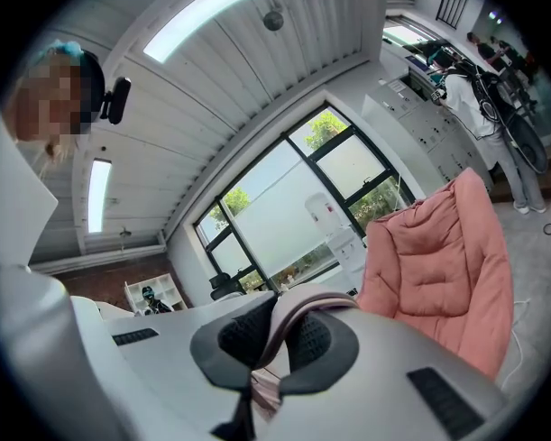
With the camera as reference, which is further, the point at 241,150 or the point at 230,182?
the point at 230,182

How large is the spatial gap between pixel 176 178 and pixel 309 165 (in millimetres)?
2314

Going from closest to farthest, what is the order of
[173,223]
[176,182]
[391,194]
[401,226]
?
[401,226] < [391,194] < [176,182] < [173,223]

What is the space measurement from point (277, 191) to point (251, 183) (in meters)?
0.563

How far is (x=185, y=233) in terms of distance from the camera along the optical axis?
2742mm

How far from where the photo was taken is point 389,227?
0.629 meters

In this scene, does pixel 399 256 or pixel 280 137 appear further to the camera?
pixel 280 137

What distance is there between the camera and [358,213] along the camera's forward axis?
186.6 centimetres

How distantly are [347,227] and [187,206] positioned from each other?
9.539 feet

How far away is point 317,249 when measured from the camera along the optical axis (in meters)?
2.124

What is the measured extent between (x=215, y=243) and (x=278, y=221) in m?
1.529

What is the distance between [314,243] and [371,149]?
175.7cm

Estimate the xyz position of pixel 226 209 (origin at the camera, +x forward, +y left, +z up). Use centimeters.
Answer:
(270.6, 99.3, 22.4)

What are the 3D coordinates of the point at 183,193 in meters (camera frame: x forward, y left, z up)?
(2.522, 1.903, 0.573)

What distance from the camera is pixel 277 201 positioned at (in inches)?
92.14

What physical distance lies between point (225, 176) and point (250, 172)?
46.2 centimetres

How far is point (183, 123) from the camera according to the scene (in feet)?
4.638

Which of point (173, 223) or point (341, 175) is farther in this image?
point (173, 223)

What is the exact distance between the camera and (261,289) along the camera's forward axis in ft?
7.795

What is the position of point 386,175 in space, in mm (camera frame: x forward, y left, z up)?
(1663, -1657, 698)

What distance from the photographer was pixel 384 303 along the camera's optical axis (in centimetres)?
48.1

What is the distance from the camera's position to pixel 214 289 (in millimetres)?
1787

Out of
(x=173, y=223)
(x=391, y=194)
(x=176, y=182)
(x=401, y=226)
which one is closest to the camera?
(x=401, y=226)
